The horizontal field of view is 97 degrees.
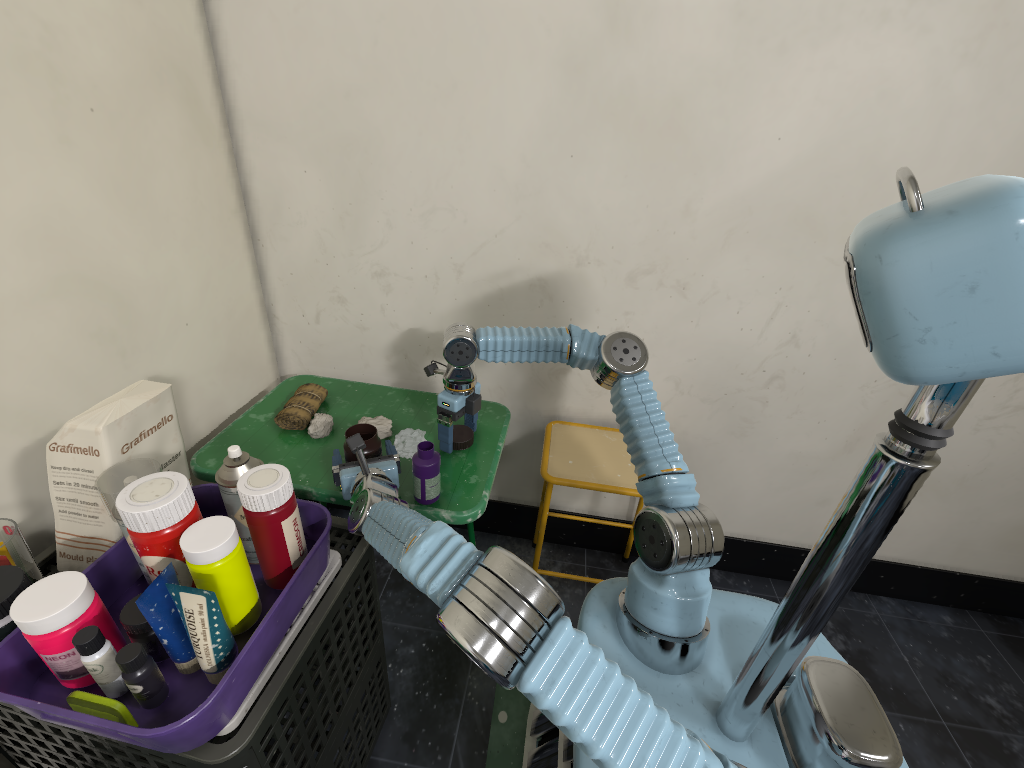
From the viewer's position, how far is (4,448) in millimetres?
691

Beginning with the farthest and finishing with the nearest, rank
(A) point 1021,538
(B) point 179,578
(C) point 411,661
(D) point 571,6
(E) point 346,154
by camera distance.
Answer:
(A) point 1021,538
(C) point 411,661
(E) point 346,154
(D) point 571,6
(B) point 179,578

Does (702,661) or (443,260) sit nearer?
(702,661)

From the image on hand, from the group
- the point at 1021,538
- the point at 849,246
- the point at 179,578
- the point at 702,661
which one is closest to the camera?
the point at 849,246

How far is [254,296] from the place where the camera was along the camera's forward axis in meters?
1.209

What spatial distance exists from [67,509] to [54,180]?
50.6cm

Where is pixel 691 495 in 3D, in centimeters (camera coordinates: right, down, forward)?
(31.4, 19.5, 79.7)

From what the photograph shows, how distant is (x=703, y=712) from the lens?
2.349 feet

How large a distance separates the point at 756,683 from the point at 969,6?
45.65 inches

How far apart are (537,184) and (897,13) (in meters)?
0.687

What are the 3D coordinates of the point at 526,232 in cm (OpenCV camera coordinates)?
(3.4, -35.4, 106.7)

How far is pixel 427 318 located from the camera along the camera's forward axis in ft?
3.969

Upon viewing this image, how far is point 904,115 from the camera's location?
867mm

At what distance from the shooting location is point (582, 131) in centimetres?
95.2

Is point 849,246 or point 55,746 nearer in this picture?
point 849,246

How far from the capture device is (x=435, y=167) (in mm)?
1025

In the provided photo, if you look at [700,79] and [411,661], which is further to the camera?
[411,661]

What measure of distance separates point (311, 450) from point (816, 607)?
2.924 ft

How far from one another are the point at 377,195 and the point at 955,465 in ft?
5.372

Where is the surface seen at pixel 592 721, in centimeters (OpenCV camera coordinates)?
(7.2, 30.0, 40.6)

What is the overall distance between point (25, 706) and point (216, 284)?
843 mm

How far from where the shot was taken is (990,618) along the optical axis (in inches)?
55.96

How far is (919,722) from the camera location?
1.145 meters
